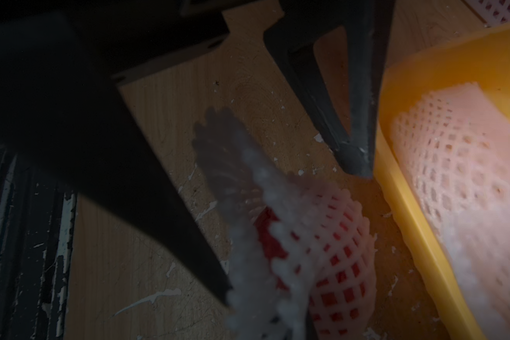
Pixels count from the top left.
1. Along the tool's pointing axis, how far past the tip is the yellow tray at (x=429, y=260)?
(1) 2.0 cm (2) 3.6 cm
(2) 3.6 cm
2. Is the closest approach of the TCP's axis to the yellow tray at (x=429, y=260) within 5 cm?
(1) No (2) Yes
(1) No
